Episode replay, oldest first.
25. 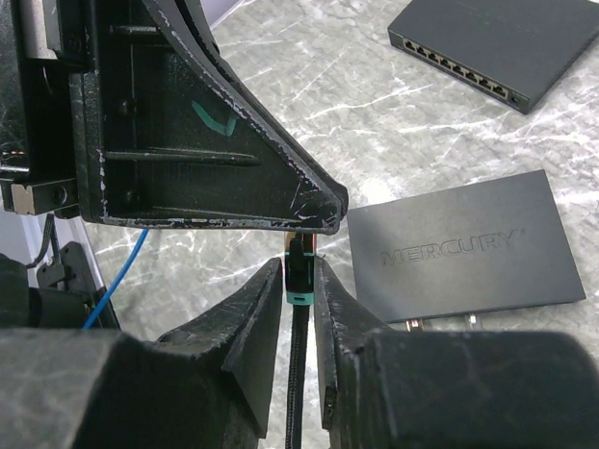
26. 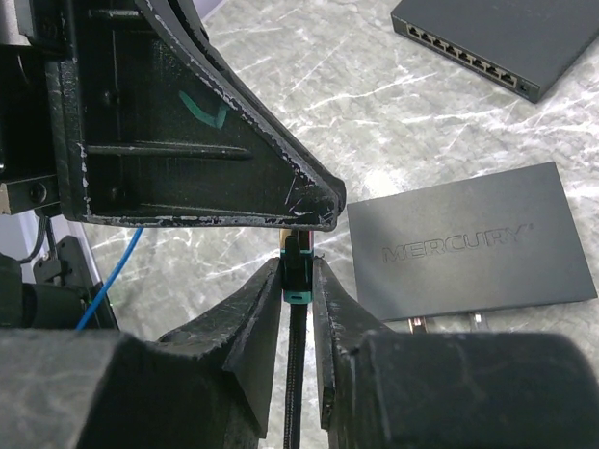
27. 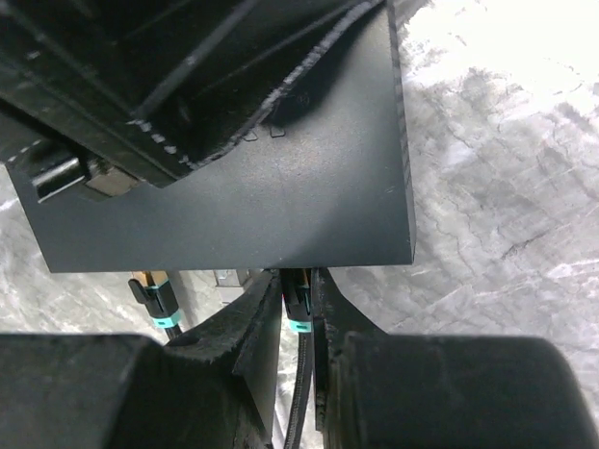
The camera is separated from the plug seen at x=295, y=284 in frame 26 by 144 mm.
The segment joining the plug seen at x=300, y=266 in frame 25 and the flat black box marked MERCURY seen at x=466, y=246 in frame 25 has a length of 194 mm.
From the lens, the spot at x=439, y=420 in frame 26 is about 30 mm away.
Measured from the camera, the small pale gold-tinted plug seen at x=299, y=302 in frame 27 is 144 mm away.
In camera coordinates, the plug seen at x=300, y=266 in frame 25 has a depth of 142 mm.
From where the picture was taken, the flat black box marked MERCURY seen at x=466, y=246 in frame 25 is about 287 mm away.
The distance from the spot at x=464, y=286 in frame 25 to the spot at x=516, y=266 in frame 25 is 39 mm.
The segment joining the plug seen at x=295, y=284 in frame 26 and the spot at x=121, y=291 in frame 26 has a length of 349 mm.
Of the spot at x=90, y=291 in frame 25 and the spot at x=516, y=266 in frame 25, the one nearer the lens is the spot at x=516, y=266 in frame 25.
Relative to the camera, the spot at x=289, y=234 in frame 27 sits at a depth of 124 mm.
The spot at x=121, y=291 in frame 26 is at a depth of 428 mm.
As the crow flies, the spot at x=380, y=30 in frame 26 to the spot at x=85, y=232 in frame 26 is 420 mm.
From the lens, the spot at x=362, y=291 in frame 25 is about 309 mm away.
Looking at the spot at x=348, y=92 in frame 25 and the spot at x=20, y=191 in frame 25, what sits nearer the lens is the spot at x=20, y=191 in frame 25.
